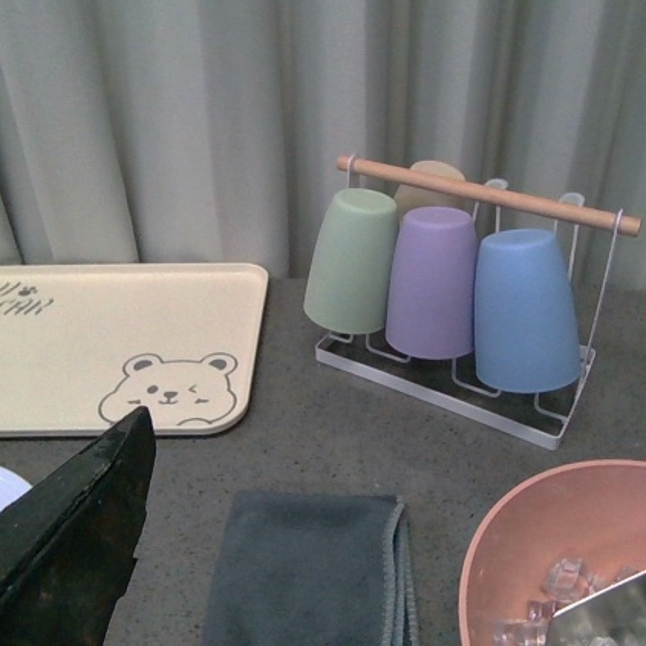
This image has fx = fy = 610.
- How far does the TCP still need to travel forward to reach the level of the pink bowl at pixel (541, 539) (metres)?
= 0.146
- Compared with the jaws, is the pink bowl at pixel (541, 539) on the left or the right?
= right
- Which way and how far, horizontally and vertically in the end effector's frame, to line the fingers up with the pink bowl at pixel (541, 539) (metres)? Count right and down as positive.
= [0.102, 0.222]
